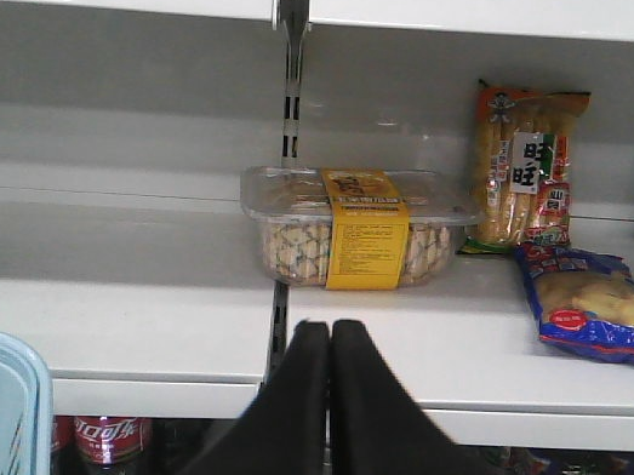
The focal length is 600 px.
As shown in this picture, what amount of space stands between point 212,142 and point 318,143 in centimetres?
13.3

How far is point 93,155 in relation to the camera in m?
0.758

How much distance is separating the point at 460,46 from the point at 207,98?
0.310 m

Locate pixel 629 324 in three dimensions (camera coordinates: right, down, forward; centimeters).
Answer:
(26.4, 7.3, 50.5)

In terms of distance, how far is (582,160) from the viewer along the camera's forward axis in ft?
2.497

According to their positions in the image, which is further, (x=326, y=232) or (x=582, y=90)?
(x=582, y=90)

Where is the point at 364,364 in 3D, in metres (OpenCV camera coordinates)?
(0.008, 0.020, 0.097)

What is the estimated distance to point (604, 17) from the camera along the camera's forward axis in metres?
0.339

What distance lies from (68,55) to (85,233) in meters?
0.212

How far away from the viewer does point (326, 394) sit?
0.095 m

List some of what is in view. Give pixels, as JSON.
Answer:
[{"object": "yellow band", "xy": [355, 227]}]

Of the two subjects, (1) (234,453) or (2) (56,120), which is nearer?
(1) (234,453)

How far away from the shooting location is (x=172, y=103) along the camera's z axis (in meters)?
0.732

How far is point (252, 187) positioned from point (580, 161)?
430 millimetres

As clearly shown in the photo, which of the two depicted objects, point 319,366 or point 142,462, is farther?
point 142,462

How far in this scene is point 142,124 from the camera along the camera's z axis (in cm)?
74.2

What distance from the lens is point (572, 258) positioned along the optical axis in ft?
2.042

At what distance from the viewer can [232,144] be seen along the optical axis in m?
0.753
